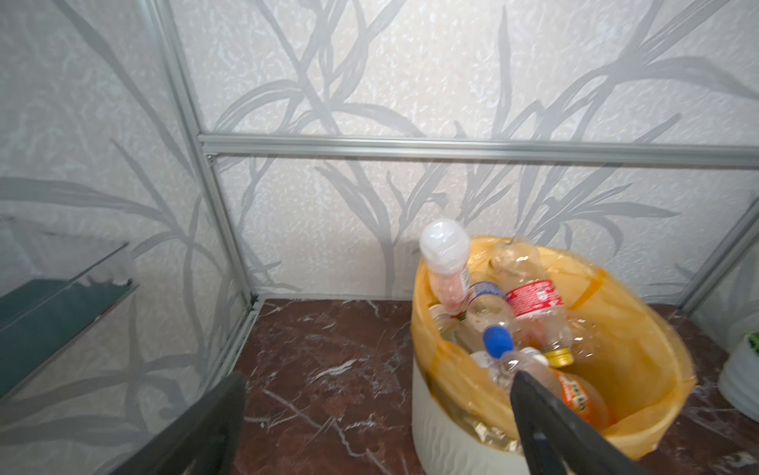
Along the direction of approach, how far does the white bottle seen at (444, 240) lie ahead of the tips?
196 mm
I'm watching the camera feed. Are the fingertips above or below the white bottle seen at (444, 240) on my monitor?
Below
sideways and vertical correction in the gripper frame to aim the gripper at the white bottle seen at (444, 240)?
Right by 73 mm, then down by 48 mm
